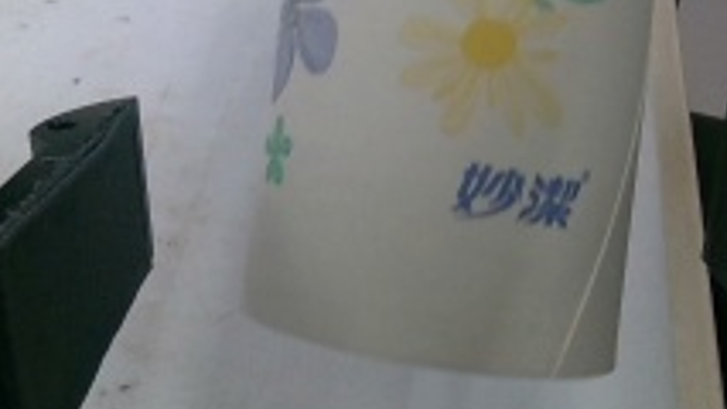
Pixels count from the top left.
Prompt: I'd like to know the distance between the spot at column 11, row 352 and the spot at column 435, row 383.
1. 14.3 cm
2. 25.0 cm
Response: 1. 14.3 cm

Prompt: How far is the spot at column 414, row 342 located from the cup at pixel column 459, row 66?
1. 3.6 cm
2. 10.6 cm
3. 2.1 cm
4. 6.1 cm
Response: 1. 3.6 cm

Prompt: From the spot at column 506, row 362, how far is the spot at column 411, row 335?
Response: 1.3 cm

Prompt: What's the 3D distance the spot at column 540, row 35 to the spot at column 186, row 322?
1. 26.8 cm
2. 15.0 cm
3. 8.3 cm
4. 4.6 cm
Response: 2. 15.0 cm

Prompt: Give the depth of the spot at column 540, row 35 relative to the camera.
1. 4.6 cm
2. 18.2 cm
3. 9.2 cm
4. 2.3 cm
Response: 3. 9.2 cm

